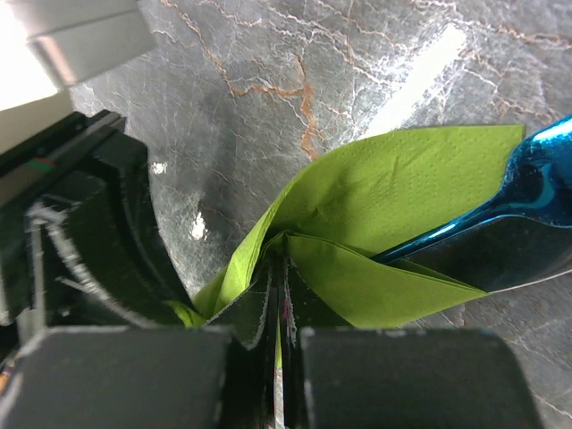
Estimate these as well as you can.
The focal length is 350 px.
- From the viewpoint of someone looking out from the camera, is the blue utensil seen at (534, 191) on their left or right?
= right
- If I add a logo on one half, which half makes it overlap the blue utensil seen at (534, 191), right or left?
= right
